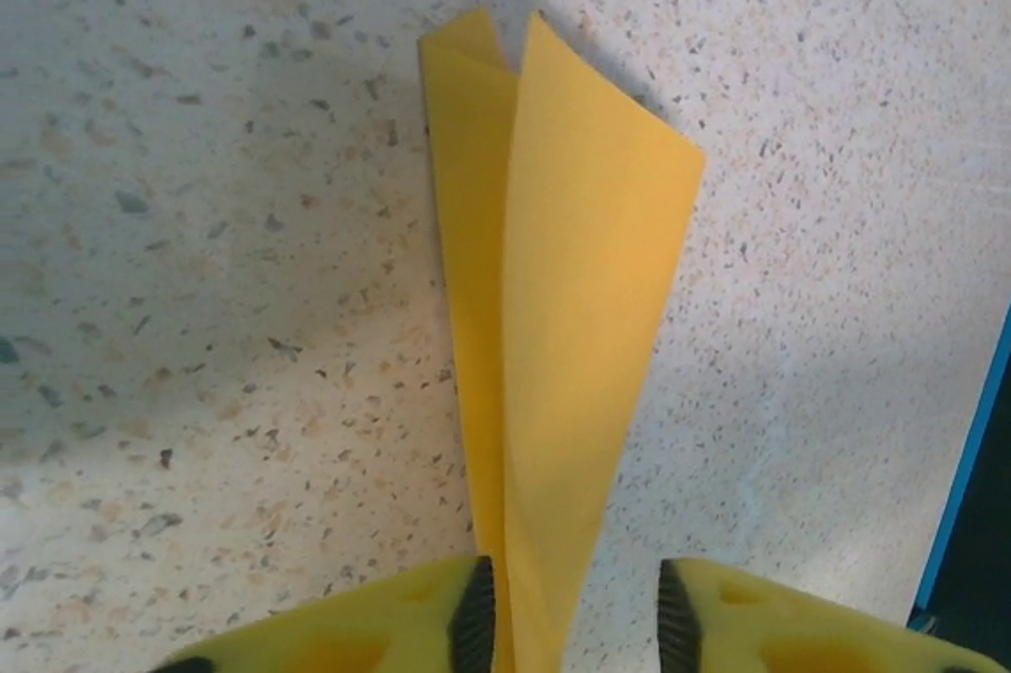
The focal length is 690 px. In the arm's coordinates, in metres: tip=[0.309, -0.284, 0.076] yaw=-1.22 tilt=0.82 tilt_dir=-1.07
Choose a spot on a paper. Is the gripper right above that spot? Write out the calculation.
Paper: pixel (563, 186)
Going straight down, the gripper lands at: (337, 427)
Offset right in the image ≈ 0.055 m
Offset up in the image ≈ 0.042 m
Image right, in the arm's axes = (cos(yaw), sin(yaw)) = (cos(-1.22), sin(-1.22)) = (0.344, -0.939)
Image up, in the arm's axes = (-sin(yaw), cos(yaw)) = (0.939, 0.344)
Move = offset right × image right + offset up × image up = 0.055 × (0.344, -0.939) + 0.042 × (0.939, 0.344) = (0.058, -0.037) m
New position = tip + move = (0.309, -0.284) + (0.058, -0.037) = (0.367, -0.321) m
Length of the move = √(0.058² + (-0.037)²) = 0.069 m
Lined up (within 0.02 m)? 0.069 ≥ 0.02, so no
